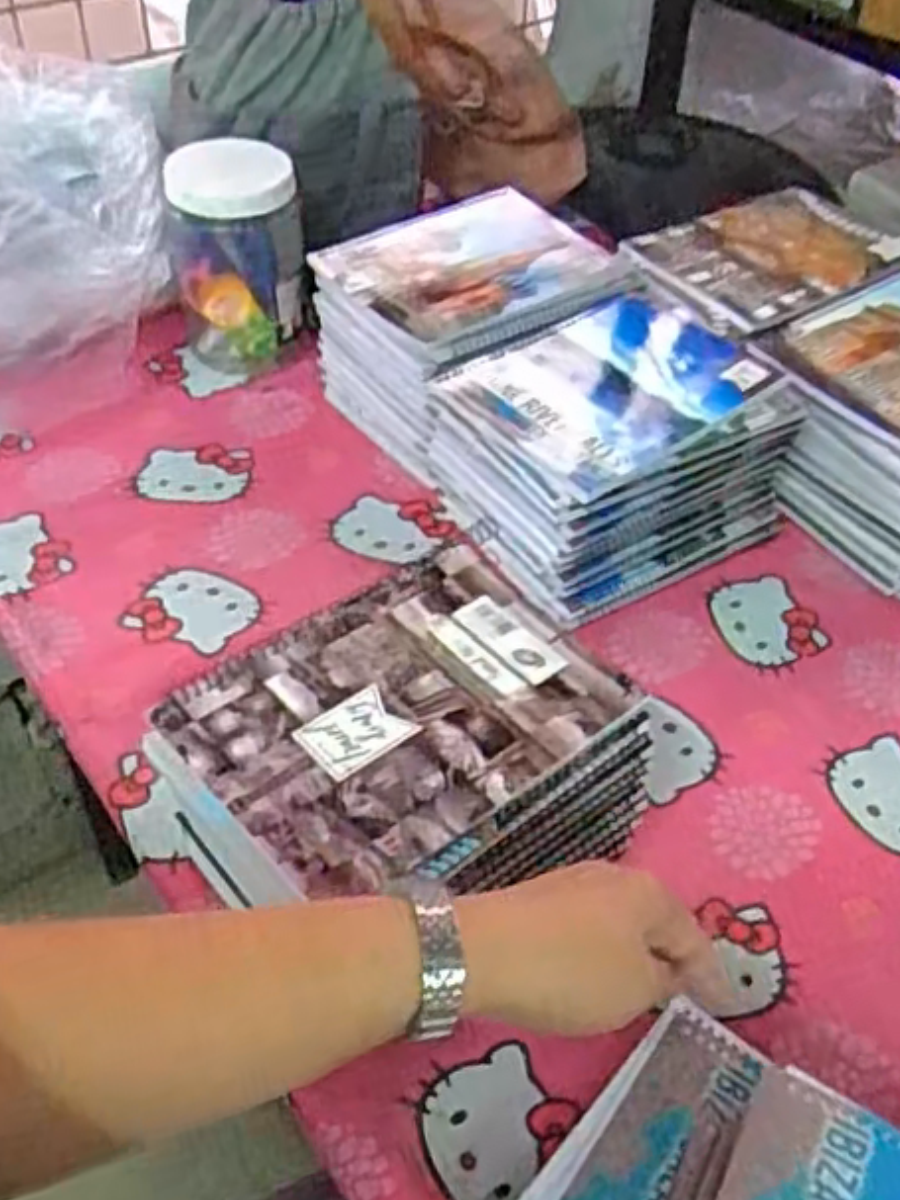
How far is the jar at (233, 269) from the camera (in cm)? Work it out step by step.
Endpoints: (224, 137), (254, 372)
Actual size ≈ 19.2 cm
Size in the image = √((254 - 224)² + (372 - 137)²) = 237 px
Focal length ≈ 1130 px
Depth = focal length × actual size / size in the image = 1130 × 19.2 / 237 = 91.5 cm
